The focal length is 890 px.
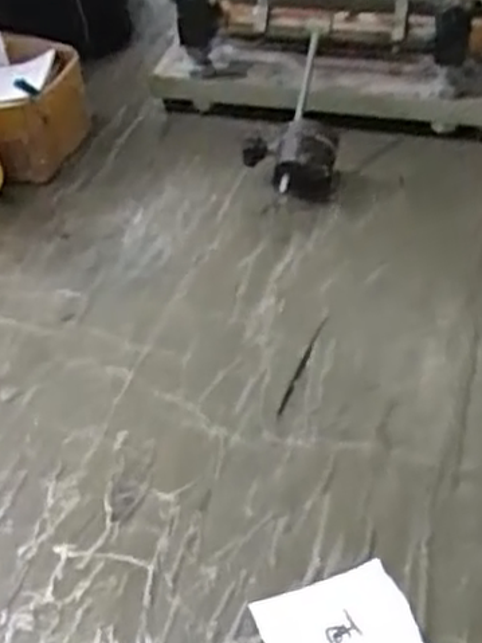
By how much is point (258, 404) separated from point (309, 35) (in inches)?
17.07

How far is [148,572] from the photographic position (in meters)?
0.557

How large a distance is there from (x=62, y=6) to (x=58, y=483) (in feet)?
2.116

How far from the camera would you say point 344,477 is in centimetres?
60.1

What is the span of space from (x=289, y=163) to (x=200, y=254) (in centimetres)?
12.0

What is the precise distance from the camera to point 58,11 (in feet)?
3.426

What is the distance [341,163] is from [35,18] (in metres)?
0.455

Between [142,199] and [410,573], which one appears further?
[142,199]

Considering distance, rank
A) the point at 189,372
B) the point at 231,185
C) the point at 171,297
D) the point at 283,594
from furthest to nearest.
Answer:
the point at 231,185 > the point at 171,297 > the point at 189,372 > the point at 283,594

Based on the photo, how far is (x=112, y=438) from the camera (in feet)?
2.077

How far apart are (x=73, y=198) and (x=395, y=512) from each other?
1.502ft

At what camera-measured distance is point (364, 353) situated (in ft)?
2.248

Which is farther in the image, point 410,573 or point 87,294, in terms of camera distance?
point 87,294

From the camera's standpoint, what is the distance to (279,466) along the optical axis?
61.1 centimetres

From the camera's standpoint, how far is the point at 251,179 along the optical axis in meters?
0.840

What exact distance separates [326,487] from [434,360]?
0.142 metres

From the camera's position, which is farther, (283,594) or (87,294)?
(87,294)

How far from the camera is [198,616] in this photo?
53.2 centimetres

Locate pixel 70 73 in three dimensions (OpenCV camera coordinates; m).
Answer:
(-0.169, -0.247, 0.890)

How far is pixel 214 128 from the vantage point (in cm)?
93.7

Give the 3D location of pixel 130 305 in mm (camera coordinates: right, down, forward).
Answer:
(-91, -14, 745)

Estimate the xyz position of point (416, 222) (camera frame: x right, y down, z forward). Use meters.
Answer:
(0.162, -0.091, 0.810)

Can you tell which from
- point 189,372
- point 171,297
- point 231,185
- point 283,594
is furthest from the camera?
point 231,185
